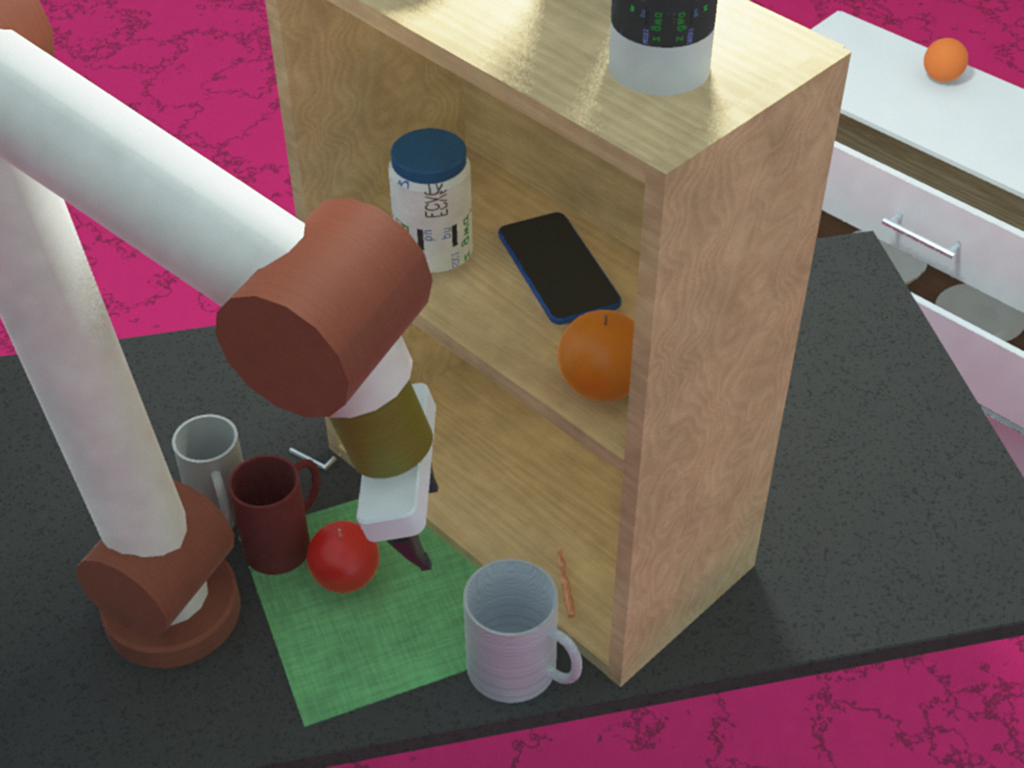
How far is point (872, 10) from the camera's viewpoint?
12.265 ft

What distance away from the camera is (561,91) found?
3.430 ft

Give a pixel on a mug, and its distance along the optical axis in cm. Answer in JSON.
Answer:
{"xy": [206, 445], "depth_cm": 156.5}

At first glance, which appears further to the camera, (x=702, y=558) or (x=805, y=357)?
(x=805, y=357)

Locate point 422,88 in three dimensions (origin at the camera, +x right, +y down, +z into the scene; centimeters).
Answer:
(-8.9, -29.4, 142.1)

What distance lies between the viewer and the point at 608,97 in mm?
1040

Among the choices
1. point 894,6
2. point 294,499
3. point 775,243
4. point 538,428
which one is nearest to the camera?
point 775,243

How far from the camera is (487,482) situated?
5.229 ft

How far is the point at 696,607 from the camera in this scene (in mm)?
1469

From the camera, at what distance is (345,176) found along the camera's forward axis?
4.611 feet

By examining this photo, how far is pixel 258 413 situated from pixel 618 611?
55.9 centimetres

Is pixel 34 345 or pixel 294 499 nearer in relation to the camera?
pixel 34 345

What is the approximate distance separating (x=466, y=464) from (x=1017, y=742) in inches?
44.97

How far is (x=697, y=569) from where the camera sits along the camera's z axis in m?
1.41

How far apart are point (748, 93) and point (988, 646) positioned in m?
1.58

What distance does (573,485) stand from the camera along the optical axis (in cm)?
159.0

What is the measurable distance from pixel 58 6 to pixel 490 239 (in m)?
2.77

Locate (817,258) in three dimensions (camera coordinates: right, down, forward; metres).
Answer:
(0.403, -0.165, 1.886)
